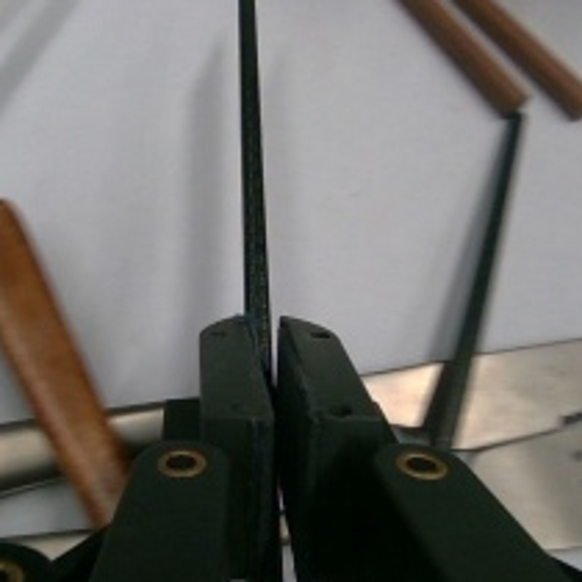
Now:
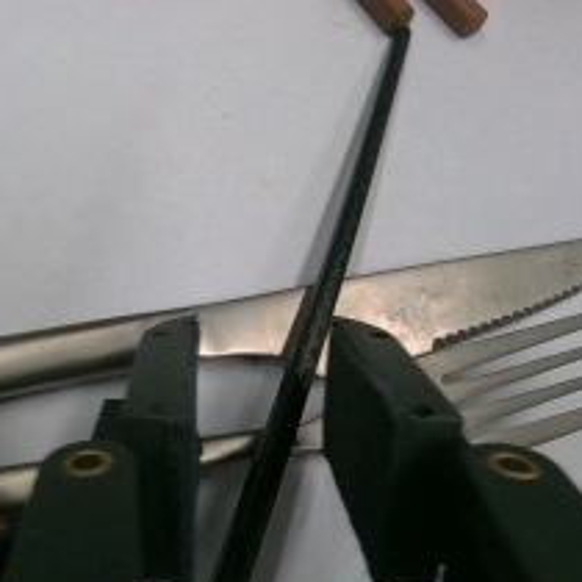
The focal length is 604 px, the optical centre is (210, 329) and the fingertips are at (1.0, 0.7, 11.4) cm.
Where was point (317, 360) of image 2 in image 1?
[453, 434]
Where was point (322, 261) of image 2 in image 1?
[453, 338]
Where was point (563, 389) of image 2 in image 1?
out of view
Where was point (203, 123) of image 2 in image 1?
[334, 202]
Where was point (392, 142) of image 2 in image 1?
[512, 222]
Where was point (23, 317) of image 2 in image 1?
[182, 380]
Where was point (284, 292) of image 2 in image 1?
[415, 366]
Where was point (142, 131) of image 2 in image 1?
[278, 209]
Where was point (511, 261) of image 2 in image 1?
out of view
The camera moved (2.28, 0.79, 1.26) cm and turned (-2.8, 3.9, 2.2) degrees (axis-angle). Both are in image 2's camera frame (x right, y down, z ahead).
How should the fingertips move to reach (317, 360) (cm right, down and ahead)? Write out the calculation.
Same point in image 1: (453, 434)
Lens distortion: small
Corrected for the turn = (453, 434) rotated by (2.8, -3.9, -2.2) degrees = (408, 393)
Disparity in x = 408 - 317 = 91 px
Pixels from centre = 408 - 210 = 198 px
Depth = (focal length × move right - pixels from centre × move ahead) / disparity = (604 × 2.28 - 198 × 1.26) / 91 = (1377.12 - 249.48) / 91 = 1127.64 / 91 = 12.4 cm
Right of the camera = (x - centre x) × depth / focal length = (317 - 210) × 12.4 / 604 = 2.2 cm
Down from the camera = (y - centre y) × depth / focal length = (360 - 329) × 12.4 / 604 = 0.6 cm
Offset = (right, down, depth) - fingertips = (2.2, 0.6, 12.4) - (1.0, 0.7, 11.4) = (1.2, -0.1, 1.0) cm
Between the fingers? maybe
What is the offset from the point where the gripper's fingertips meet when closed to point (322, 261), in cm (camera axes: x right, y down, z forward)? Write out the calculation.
Same point in image 1: (453, 338)
Lens distortion: small
Corrected for the turn = (453, 338) rotated by (2.8, -3.9, -2.2) degrees = (406, 300)
Disparity in x = 406 - 322 = 84 px
Pixels from centre = 406 - 210 = 196 px
Depth = (focal length × move right - pixels from centre × move ahead) / disparity = (604 × 2.28 - 196 × 1.26) / 84 = (1377.12 - 246.96) / 84 = 1130.16 / 84 = 13.5 cm
Right of the camera = (x - centre x) × depth / focal length = (322 - 210) × 13.5 / 604 = 2.5 cm
Down from the camera = (y - centre y) × depth / focal length = (261 - 329) × 13.5 / 604 = -1.5 cm
Offset = (right, down, depth) - fingertips = (2.5, -1.5, 13.5) - (1.0, 0.7, 11.4) = (1.5, -2.2, 2.1) cm
Between the fingers? no
